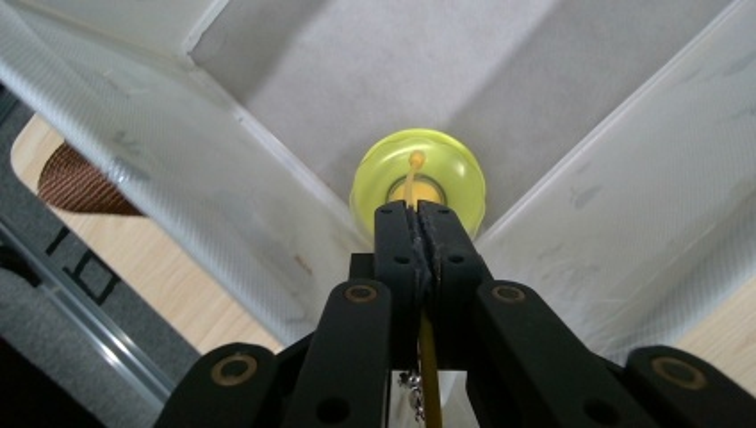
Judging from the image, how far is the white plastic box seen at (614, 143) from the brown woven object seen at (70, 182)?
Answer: That's roughly 28.1cm.
